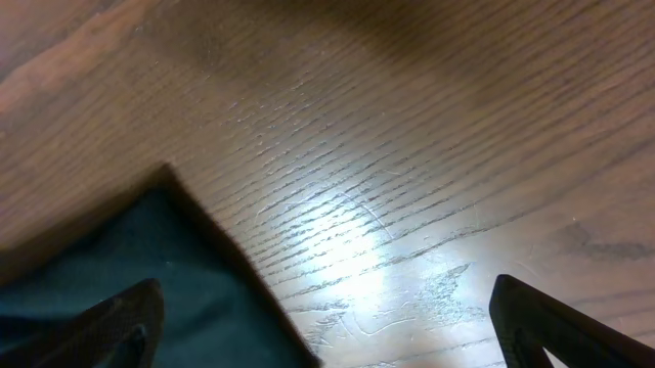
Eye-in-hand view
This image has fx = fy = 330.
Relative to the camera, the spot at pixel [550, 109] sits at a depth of 5.8 inches.
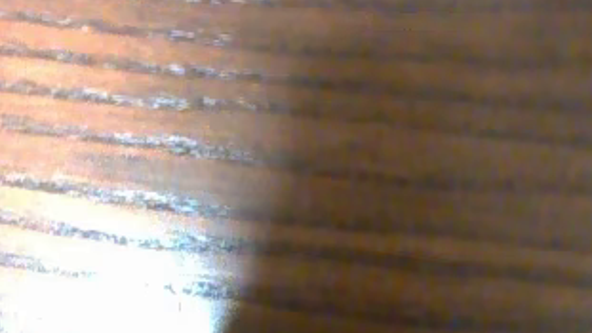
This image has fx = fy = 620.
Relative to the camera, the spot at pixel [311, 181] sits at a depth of 3.7 inches.
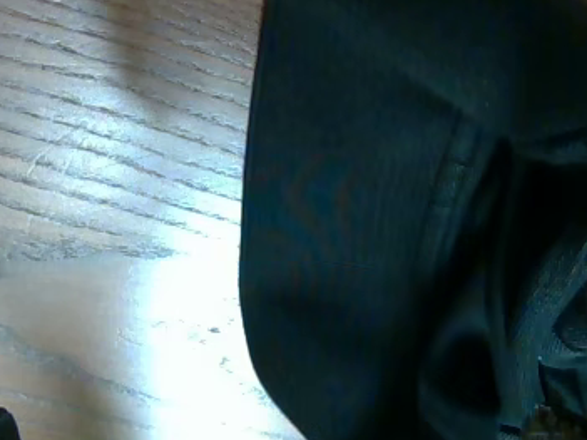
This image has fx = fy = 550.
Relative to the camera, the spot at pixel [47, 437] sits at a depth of 8.3 inches.
